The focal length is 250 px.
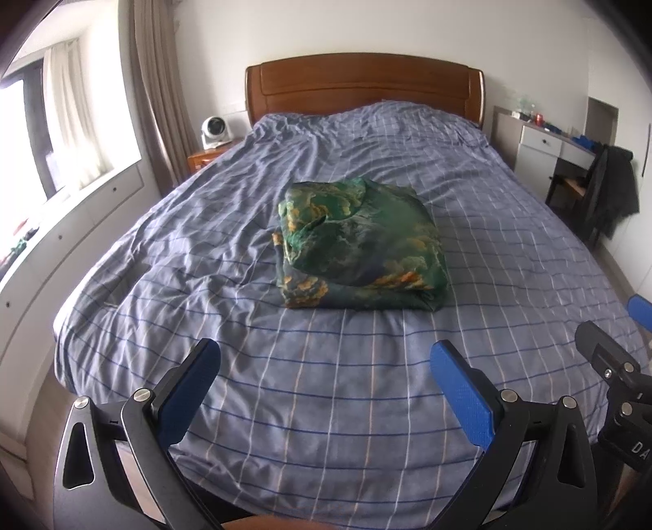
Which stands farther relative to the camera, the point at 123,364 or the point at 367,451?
the point at 123,364

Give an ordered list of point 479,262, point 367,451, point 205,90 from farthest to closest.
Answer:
point 205,90, point 479,262, point 367,451

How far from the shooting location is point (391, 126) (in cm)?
138.5

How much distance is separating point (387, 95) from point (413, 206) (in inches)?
69.27

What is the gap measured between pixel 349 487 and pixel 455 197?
790 mm

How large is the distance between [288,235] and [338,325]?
0.514 feet

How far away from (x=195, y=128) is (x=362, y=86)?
1958 millimetres

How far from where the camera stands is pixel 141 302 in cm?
44.9

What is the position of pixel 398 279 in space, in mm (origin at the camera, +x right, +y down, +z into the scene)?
(100, 12, 335)

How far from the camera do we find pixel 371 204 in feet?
1.325

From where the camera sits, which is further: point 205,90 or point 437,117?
point 205,90

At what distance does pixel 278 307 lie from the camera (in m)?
0.405

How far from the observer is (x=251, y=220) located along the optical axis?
0.602 m

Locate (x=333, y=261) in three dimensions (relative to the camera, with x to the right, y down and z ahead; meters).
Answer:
(0.012, -0.012, 0.334)

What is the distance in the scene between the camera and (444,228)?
0.564m

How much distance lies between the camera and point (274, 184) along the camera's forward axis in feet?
2.612

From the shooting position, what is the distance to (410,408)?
0.867ft

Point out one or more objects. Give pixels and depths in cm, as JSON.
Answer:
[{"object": "blue checked bedspread", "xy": [326, 391], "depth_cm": 29.5}, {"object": "green patterned garment", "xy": [361, 249], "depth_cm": 34.0}]
